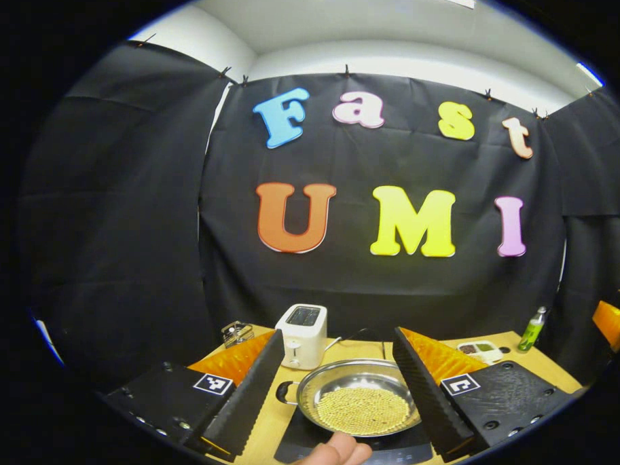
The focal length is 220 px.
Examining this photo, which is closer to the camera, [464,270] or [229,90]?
[464,270]

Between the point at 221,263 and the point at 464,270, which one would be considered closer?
the point at 464,270

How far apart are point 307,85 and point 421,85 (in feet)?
1.88

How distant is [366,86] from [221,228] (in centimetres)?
99.1

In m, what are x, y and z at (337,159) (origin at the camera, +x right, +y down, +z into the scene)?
(0.099, -0.327, 0.812)

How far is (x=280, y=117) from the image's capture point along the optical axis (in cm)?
84.7

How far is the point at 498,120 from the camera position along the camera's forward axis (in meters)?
0.64

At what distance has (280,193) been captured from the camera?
834 millimetres

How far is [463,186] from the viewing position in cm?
71.4

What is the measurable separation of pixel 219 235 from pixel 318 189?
0.47m

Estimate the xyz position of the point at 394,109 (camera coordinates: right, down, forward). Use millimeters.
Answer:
(350, -635, 774)

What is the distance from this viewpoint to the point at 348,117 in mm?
804

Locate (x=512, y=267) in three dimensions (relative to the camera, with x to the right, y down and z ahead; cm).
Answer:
(84.7, 16.2, 61.1)

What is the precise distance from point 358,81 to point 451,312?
4.189 feet

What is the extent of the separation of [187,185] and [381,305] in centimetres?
95.6

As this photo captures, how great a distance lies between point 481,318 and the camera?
2.086 ft

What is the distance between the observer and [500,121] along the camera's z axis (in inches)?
24.90

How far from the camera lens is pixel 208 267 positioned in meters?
0.86

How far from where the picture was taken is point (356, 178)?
0.80m

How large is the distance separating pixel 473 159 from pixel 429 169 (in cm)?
24.3

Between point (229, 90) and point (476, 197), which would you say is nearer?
point (476, 197)
